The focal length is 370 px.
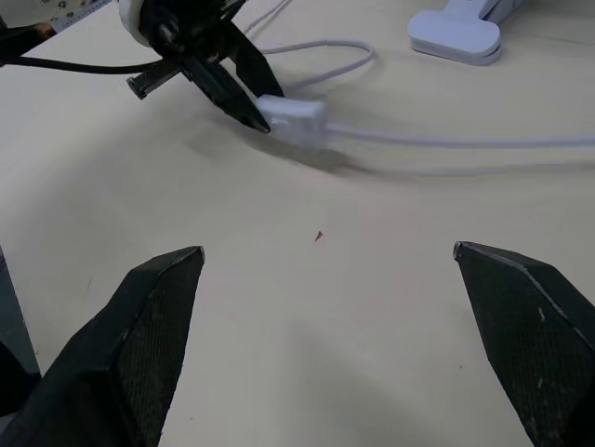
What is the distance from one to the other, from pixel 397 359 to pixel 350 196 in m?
0.099

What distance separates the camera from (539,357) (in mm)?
67

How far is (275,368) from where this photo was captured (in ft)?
0.542

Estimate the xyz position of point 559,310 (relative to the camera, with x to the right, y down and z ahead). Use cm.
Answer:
(4.7, 1.5, 6.3)

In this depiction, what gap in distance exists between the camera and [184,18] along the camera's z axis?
0.214 m

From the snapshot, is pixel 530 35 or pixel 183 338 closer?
pixel 183 338

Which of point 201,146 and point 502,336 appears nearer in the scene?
point 502,336

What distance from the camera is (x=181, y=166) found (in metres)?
0.282

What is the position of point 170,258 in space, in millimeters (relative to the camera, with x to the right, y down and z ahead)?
(-29, 8, 86)

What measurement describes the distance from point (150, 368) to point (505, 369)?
7.2 cm

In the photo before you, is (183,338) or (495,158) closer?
(183,338)

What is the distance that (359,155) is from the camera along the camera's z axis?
0.775 ft

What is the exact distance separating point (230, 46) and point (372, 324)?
197 millimetres

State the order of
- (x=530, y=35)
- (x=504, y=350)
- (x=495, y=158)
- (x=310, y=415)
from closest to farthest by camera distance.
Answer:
1. (x=504, y=350)
2. (x=310, y=415)
3. (x=495, y=158)
4. (x=530, y=35)

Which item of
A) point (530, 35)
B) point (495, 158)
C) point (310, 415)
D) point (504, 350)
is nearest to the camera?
point (504, 350)

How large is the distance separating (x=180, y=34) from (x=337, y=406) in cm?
21.5

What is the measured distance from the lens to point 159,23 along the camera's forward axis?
0.215 m

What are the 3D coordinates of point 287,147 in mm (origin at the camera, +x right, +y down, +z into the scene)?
(-3, -54, 261)

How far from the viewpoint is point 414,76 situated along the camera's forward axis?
270 mm

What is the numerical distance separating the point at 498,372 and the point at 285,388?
0.329 ft

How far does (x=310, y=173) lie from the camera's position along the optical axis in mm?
240

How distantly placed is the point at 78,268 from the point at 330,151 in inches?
7.51

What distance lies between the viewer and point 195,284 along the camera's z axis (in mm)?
98
